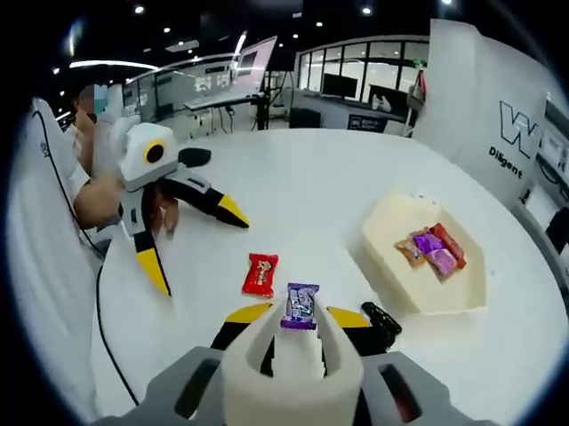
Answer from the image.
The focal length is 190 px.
Pixel x=385, y=228 appears at a camera distance of 8.2 in.
The range from the camera to pixel x=256, y=319 is 3.2 in.
The range from the camera to pixel x=356, y=306 is 5.6 in.
Pixel x=284, y=202 appears at a camera distance of 10.9 in.
